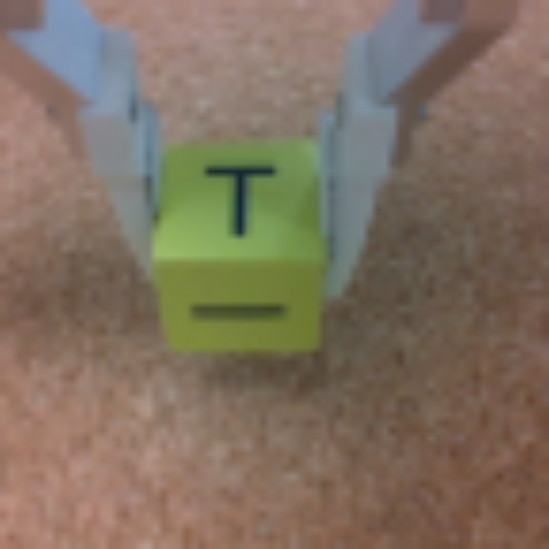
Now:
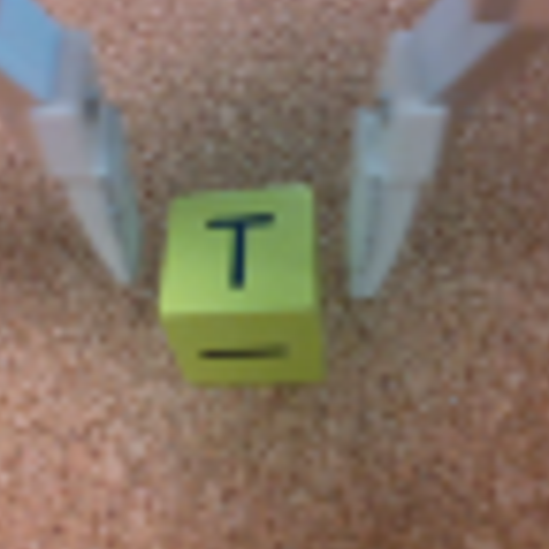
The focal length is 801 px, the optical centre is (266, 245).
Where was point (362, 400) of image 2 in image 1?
[377, 413]
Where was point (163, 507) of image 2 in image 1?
[177, 453]
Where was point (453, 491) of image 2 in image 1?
[433, 517]
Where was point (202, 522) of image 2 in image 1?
[204, 475]
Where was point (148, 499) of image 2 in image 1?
[167, 443]
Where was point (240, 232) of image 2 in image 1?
moved
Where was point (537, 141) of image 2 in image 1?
out of view
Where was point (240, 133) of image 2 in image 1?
hidden
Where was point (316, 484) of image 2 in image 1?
[312, 473]
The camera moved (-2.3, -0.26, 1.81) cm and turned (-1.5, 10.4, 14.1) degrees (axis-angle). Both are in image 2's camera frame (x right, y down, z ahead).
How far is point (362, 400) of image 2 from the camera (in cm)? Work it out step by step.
In image 1: (377, 413)
Lens distortion: small
With the camera's turn undone = (377, 413) rotated by (1.5, -10.4, -14.1) degrees = (266, 376)
Shift in x = 266 - 362 = -96 px
Pixels from centre = 266 - 266 = 0 px
Depth = (focal length · move right - pixels from centre · move ahead) / shift = (801 · (-2.3) - 0 · 1.81) / (-96) = (-1842.3 - 0) / (-96) = -1842.3 / (-96) = 19.2 cm
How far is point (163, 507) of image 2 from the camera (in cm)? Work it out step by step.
In image 1: (177, 453)
Lens distortion: small
With the camera's turn undone = (177, 453) rotated by (1.5, -10.4, -14.1) degrees = (81, 471)
Shift in x = 81 - 163 = -82 px
Pixels from centre = 81 - 266 = -185 px
Depth = (focal length · move right - pixels from centre · move ahead) / shift = (801 · (-2.3) - (-185) · 1.81) / (-82) = (-1842.3 - (-334.85)) / (-82) = -1507.45 / (-82) = 18.4 cm
